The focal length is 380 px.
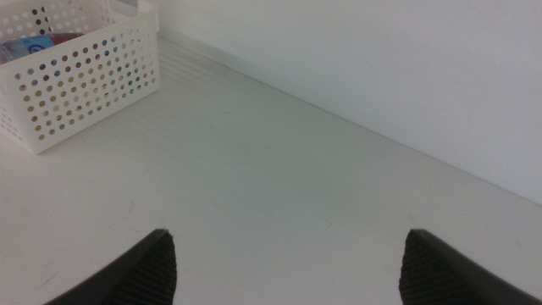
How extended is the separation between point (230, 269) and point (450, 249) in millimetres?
347

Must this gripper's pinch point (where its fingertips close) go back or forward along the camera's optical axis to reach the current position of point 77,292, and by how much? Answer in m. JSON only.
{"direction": "back", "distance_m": 0.040}

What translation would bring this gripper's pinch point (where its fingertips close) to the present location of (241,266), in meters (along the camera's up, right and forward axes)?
(-0.094, -0.039, 0.306)

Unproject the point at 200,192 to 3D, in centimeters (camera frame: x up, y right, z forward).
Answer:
(-5.3, -9.4, 50.6)

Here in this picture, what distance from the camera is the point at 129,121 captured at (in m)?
0.618

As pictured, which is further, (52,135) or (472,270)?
(52,135)

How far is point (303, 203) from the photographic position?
50.0cm

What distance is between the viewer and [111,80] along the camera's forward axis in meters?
0.590

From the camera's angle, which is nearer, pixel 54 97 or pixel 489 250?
pixel 489 250

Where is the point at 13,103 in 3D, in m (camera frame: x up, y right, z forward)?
(0.060, -0.315, 0.471)

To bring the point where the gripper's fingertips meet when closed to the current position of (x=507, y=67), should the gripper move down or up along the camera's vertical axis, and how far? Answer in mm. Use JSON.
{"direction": "up", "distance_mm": 133}

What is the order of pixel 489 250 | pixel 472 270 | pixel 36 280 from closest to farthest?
pixel 472 270 → pixel 36 280 → pixel 489 250

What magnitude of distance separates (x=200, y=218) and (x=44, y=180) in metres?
0.220

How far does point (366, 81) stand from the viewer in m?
0.587

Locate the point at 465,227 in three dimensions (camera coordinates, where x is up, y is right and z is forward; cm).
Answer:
(-9.3, 24.2, 48.1)

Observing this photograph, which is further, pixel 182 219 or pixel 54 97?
pixel 54 97

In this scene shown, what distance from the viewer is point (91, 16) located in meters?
0.693

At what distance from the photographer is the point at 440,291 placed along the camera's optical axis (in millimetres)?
95

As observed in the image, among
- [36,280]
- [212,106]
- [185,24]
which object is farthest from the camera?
[185,24]

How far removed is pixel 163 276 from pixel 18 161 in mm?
539

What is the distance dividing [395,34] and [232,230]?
1.108 feet

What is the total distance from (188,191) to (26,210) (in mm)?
194

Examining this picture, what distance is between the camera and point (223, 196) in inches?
19.81

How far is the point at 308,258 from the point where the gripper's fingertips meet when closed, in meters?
0.332

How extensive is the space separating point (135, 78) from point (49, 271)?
332mm

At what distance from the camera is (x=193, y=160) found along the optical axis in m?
0.553

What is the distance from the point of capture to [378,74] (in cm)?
56.7
